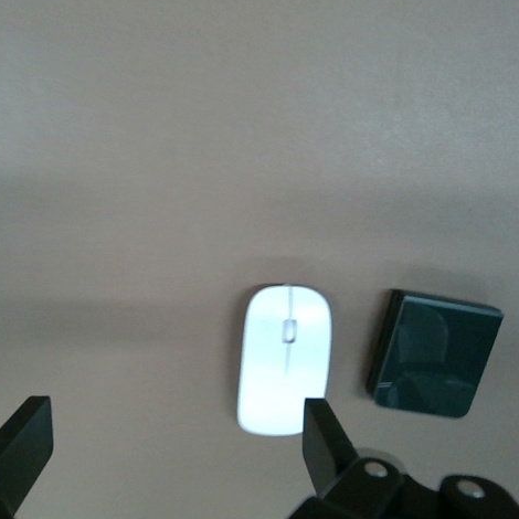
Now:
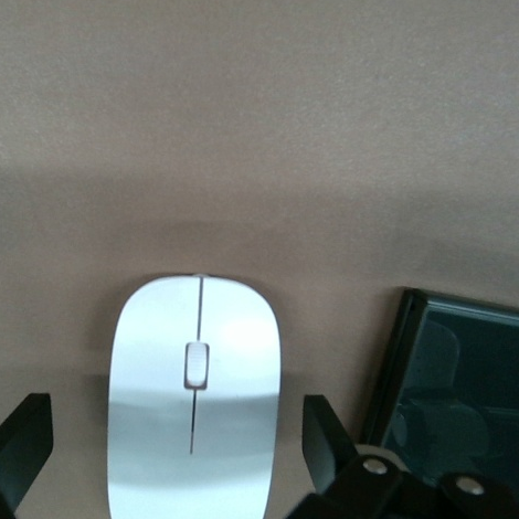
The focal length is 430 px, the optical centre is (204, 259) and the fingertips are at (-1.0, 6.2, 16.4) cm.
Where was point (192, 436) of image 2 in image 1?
[286, 367]
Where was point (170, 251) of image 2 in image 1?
[270, 272]
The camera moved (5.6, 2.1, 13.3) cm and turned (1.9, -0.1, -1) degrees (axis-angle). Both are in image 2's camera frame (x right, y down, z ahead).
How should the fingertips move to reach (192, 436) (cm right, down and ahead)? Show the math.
Match in image 1: (286, 367)
Lens distortion: small
Corrected for the turn = (286, 367) rotated by (-1.9, 0.1, 1) degrees = (285, 384)
Shift in x = 285 - 192 = 93 px
Pixels from centre = 285 - 204 = 81 px
Depth = (focal length · move right - pixels from centre · move ahead) / shift = (430 · 5.6 - 81 · 13.3) / 93 = (2408 - 1077.3) / 93 = 1330.7 / 93 = 14.3 cm
Right of the camera = (x - centre x) · depth / focal length = (192 - 204) · 14.3 / 430 = -0.4 cm
Down from the camera = (y - centre y) · depth / focal length = (436 - 259) · 14.3 / 430 = 5.9 cm
Offset = (right, down, depth) - fingertips = (-0.4, 5.9, 14.3) - (-1.0, 6.2, 16.4) = (0.6, -0.3, -2.1) cm
Between the fingers? yes
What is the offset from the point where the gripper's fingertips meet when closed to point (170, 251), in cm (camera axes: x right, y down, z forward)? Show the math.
Match in image 1: (270, 272)
Lens distortion: small
Corrected for the turn = (270, 272) rotated by (-1.9, 0.1, 1) degrees = (271, 287)
Shift in x = 271 - 170 = 101 px
Pixels from centre = 271 - 204 = 67 px
Depth = (focal length · move right - pixels from centre · move ahead) / shift = (430 · 5.6 - 67 · 13.3) / 101 = (2408 - 891.1) / 101 = 1516.9 / 101 = 15.0 cm
Right of the camera = (x - centre x) · depth / focal length = (170 - 204) · 15.0 / 430 = -1.2 cm
Down from the camera = (y - centre y) · depth / focal length = (251 - 259) · 15.0 / 430 = -0.3 cm
Offset = (right, down, depth) - fingertips = (-1.2, -0.3, 15.0) - (-1.0, 6.2, 16.4) = (-0.2, -6.5, -1.4) cm
Between the fingers? no
